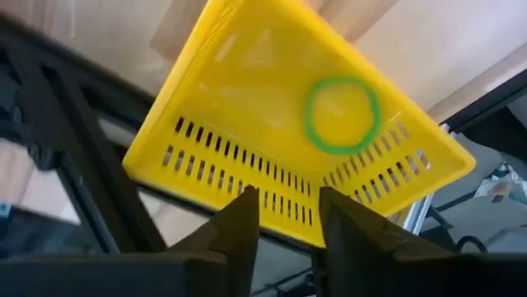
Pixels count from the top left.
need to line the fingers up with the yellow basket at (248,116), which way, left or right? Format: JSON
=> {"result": "left"}
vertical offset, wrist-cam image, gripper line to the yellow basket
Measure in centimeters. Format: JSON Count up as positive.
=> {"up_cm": 1.5}
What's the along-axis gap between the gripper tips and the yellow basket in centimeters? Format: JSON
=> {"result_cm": 8.5}
